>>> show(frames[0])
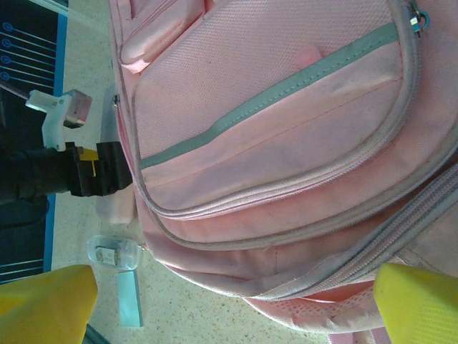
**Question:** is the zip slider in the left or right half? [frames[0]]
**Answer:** right

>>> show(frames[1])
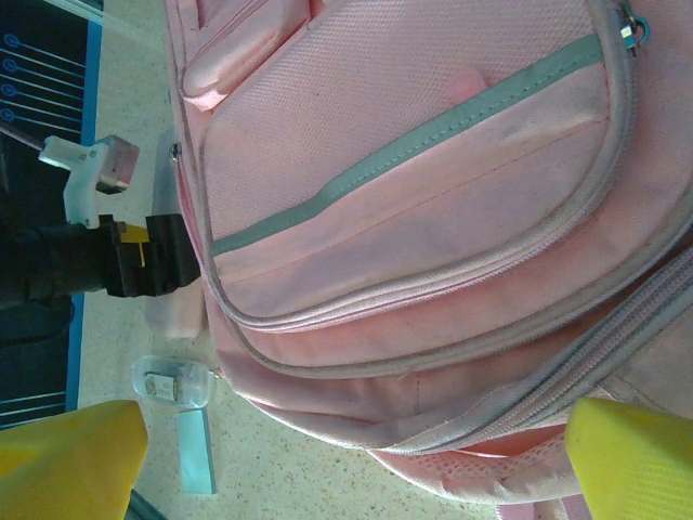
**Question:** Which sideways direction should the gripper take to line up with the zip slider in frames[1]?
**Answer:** right

